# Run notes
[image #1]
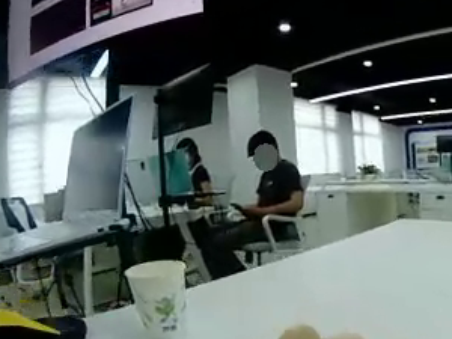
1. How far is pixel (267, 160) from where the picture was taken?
237 cm
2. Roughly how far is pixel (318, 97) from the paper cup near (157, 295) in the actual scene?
590 cm
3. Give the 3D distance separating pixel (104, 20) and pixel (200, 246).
174 cm
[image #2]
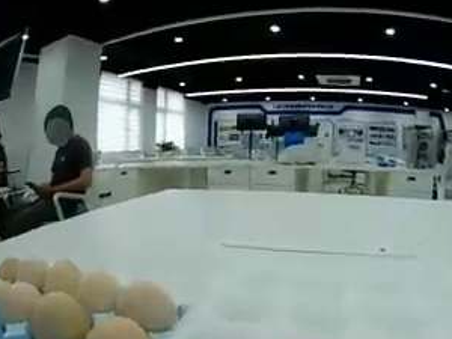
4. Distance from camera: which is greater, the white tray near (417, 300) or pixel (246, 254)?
pixel (246, 254)
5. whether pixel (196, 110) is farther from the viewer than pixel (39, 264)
yep
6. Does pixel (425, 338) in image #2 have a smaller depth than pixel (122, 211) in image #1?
yep
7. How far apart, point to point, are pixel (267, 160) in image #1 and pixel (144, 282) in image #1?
210 cm
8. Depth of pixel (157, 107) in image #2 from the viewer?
637 cm
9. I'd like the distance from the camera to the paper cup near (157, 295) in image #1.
32 cm
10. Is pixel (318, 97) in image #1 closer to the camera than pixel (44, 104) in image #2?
nope
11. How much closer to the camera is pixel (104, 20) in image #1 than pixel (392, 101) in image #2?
431 cm
